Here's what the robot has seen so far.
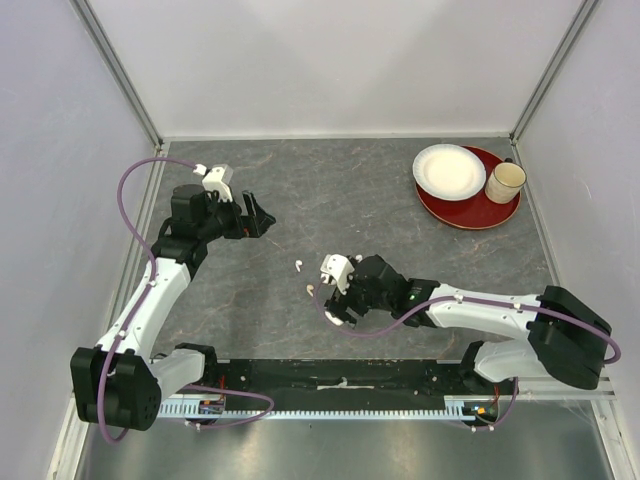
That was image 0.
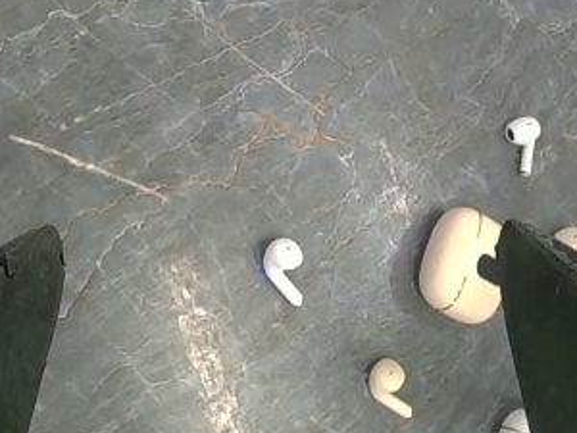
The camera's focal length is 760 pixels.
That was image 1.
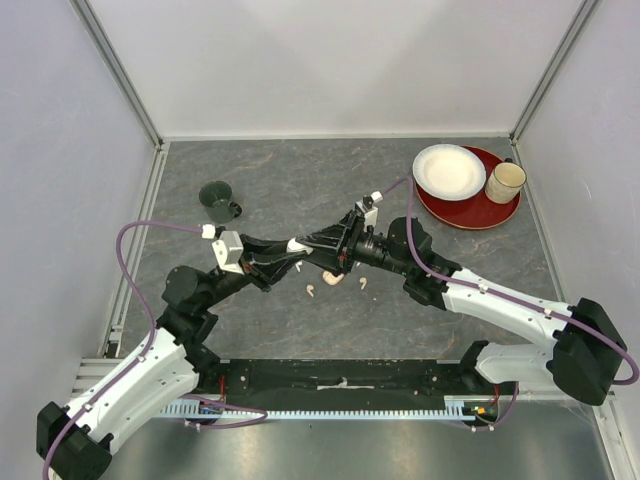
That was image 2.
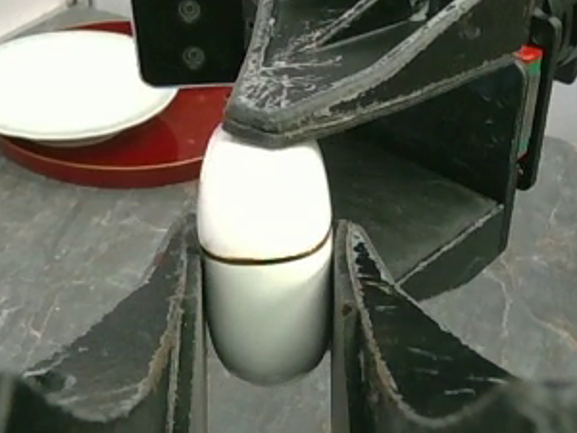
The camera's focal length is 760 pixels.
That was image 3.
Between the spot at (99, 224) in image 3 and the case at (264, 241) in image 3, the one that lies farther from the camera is the spot at (99, 224) in image 3.
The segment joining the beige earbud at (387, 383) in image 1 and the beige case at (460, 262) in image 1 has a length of 0.066 m.
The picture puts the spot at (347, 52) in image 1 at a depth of 0.372 m.
